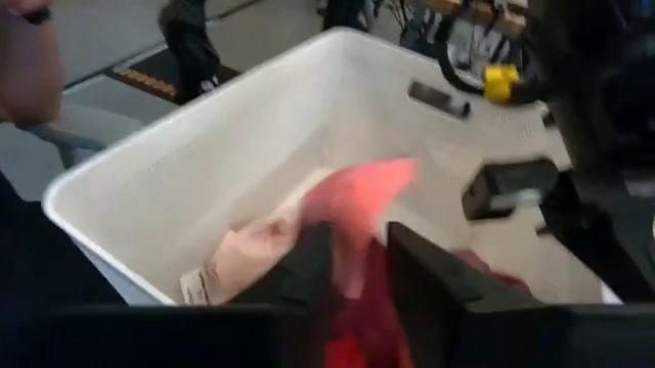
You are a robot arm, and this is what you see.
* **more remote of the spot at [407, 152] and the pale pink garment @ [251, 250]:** The spot at [407, 152].
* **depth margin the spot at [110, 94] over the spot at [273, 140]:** 1.631 metres.
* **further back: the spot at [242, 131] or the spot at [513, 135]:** The spot at [513, 135].
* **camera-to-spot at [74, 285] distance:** 0.356 metres.
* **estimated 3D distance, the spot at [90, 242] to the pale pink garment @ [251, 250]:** 0.182 metres.
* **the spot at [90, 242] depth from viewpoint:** 0.166 metres.
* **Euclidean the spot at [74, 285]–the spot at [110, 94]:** 2.055 metres.
